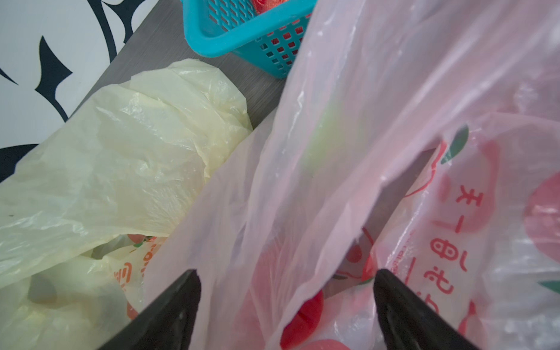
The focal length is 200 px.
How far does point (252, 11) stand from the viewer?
9.13 inches

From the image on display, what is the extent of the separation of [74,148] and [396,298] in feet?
0.856

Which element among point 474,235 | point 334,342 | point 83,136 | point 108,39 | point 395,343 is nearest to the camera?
point 395,343

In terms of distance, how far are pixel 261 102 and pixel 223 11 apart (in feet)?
0.297

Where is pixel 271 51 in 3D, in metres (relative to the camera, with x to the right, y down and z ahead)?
(-0.008, -0.104, 0.179)

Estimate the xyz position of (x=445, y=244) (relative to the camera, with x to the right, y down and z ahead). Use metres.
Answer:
(0.109, 0.043, 0.134)

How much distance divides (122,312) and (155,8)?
46.5 cm

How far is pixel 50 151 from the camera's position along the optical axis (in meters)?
0.178

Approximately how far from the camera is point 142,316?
2.68 inches

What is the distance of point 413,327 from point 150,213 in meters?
0.222

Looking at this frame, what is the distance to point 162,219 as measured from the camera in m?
0.213

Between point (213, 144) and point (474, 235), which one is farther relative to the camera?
point (213, 144)

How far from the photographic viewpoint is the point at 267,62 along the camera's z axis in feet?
0.630

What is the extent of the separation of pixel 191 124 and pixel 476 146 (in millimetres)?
238

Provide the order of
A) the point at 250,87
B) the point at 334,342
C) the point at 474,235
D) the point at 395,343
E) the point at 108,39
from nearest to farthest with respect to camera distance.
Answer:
the point at 395,343 < the point at 474,235 < the point at 334,342 < the point at 250,87 < the point at 108,39

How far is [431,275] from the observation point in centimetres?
13.6

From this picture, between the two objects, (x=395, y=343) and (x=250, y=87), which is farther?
(x=250, y=87)

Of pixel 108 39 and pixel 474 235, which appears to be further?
pixel 108 39

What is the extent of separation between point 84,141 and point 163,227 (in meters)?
0.103

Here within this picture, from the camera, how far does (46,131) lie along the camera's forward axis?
15.81 inches

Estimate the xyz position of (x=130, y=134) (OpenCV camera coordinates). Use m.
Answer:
(-0.149, -0.038, 0.201)

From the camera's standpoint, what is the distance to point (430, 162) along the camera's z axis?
14.3 cm

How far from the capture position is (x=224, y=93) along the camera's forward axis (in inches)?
8.09
